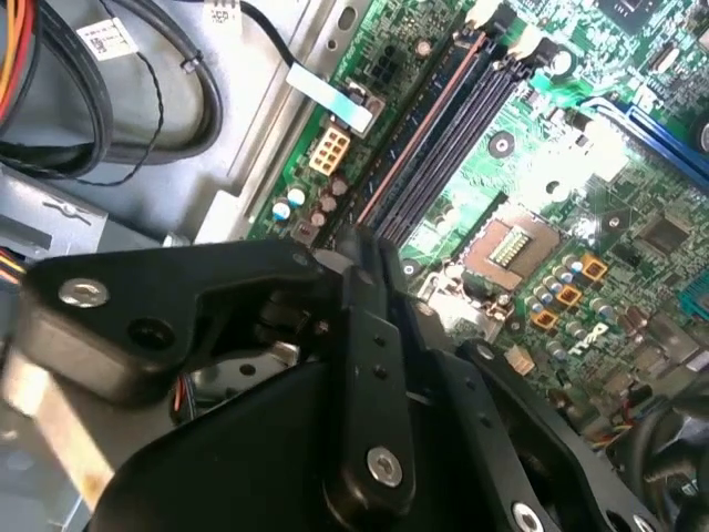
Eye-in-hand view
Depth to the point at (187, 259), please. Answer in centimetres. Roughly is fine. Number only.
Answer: 9
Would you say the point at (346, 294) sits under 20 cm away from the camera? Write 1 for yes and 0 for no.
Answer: 1
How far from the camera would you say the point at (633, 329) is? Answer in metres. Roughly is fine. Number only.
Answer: 0.25
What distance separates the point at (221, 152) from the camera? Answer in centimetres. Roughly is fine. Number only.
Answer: 21
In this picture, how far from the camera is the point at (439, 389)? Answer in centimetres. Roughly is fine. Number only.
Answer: 9
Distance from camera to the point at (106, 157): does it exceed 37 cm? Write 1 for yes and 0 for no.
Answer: 0
